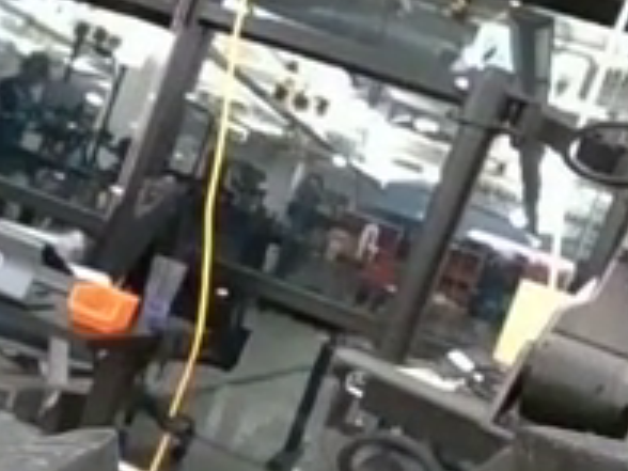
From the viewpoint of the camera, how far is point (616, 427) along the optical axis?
0.588 m

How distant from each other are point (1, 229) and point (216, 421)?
1418 mm

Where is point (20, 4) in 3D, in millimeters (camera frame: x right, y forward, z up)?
(-945, 3304, 735)

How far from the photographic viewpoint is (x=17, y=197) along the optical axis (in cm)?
328.6

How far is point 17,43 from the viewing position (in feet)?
10.864

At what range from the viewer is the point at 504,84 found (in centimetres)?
131.1

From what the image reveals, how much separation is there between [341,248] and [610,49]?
37.49 inches

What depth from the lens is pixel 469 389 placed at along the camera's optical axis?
1.238 m

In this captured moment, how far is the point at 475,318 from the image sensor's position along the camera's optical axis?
2.803 metres

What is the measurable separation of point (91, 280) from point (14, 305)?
0.194 meters

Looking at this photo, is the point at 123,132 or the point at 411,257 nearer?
the point at 411,257

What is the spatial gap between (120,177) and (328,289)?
2.370ft

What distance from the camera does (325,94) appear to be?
3206mm

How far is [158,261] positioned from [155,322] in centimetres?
33.0

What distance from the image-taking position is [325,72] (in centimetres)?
320.3

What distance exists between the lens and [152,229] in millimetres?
2791

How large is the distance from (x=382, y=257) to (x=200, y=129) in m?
0.678

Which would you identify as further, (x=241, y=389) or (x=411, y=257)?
(x=241, y=389)

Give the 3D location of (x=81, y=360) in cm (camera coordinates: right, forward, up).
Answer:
(-57.3, 249.6, -30.8)

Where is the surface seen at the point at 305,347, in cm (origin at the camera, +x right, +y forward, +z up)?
(-3.3, 323.3, -35.3)
